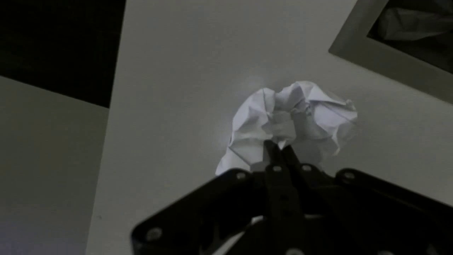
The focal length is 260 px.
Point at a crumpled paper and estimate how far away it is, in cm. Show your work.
Location: (283, 124)
Endpoints: (231, 130), (357, 119)
Size in pixels = sqrt((357 - 231)**2 + (130 - 119)**2) = 126 px
True size ~ 8.0 cm
Depth = focal length * true size / size in pixels = 260 * 8.0 / 126 = 16.5 cm
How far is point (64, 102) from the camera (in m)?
0.949
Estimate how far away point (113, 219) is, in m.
0.251
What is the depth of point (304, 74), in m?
0.180
